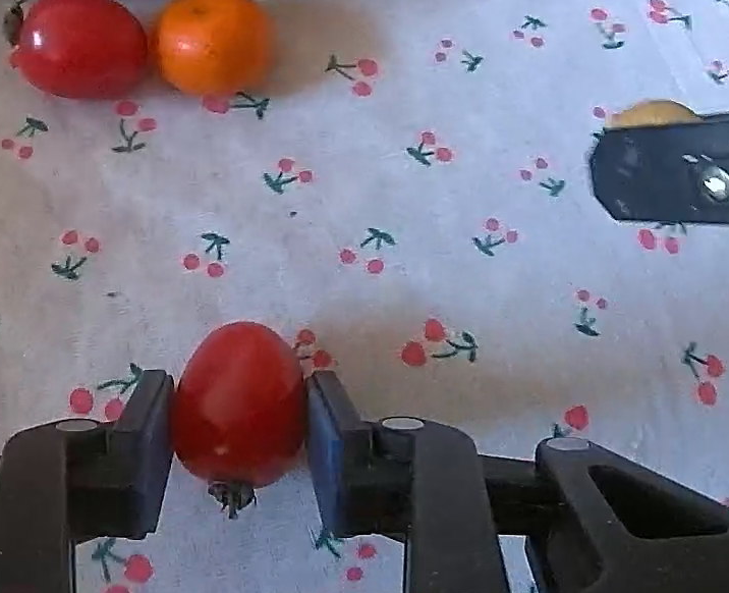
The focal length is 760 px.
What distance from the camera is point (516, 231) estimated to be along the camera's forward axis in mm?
210

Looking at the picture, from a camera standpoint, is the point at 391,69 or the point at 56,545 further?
the point at 391,69

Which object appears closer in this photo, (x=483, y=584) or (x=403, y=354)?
(x=483, y=584)

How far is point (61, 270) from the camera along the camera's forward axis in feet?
0.60

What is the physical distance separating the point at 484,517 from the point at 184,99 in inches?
6.36

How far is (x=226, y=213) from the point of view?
0.20 metres

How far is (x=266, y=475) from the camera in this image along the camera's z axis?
0.15 meters

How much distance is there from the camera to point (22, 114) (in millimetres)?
197

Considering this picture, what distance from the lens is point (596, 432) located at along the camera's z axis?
19.3 cm

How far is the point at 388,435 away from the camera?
0.374ft

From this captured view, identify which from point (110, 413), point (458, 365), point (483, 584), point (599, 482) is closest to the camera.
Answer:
point (483, 584)

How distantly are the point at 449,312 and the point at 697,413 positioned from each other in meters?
0.08

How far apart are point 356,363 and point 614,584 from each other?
0.12 metres

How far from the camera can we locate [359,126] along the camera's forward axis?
214 mm

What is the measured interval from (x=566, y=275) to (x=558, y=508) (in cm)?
12.4

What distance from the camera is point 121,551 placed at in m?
0.16

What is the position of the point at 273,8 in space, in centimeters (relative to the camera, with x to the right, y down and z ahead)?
(-2.7, -8.9, 22.3)

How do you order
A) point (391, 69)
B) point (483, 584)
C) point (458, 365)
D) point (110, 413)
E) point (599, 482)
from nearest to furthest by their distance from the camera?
1. point (483, 584)
2. point (599, 482)
3. point (110, 413)
4. point (458, 365)
5. point (391, 69)

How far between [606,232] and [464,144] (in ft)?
0.16

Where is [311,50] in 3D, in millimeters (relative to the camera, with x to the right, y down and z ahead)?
(-15, -74, 221)

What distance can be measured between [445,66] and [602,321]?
90 mm

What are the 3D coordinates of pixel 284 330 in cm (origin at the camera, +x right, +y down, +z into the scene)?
(-2.0, 0.8, 18.9)

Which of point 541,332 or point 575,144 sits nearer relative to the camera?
point 541,332
